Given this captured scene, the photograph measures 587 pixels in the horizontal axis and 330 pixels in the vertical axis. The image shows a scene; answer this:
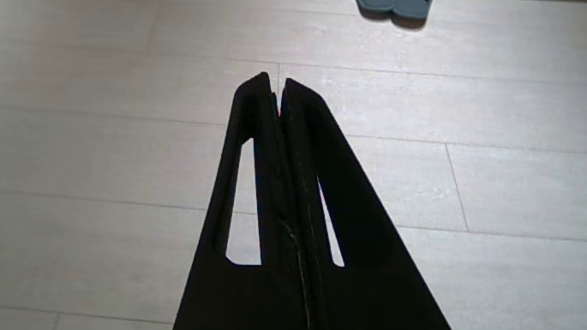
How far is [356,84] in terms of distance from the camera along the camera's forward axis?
114.3 centimetres

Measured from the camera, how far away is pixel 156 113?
1.025 meters

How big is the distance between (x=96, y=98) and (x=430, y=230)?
0.652 meters

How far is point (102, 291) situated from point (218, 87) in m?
0.469

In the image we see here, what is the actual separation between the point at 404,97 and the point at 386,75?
71mm

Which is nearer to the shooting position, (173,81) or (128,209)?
(128,209)

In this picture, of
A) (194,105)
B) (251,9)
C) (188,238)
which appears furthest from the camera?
(251,9)

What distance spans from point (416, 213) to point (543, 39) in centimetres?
62.4

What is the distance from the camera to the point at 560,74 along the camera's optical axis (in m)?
1.223

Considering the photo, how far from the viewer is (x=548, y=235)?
37.34 inches

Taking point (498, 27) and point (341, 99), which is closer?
point (341, 99)

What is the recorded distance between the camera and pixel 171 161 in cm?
95.5

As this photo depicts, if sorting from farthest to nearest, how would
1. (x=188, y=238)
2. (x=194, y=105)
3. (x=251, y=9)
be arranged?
(x=251, y=9) > (x=194, y=105) > (x=188, y=238)

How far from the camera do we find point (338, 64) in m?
1.179

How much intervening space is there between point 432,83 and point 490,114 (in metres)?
0.128

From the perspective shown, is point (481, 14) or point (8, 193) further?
point (481, 14)

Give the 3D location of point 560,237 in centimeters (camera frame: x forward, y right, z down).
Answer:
(94.9, 42.5, 11.3)

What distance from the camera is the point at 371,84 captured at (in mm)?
1147

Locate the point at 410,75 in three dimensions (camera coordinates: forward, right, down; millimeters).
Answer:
(1173, 240, -190)

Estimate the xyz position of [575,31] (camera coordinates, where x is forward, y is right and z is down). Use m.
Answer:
(1.332, 0.652, -0.314)

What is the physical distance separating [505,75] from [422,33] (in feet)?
0.663

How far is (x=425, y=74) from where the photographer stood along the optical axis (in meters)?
1.183

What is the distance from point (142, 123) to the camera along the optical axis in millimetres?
1005
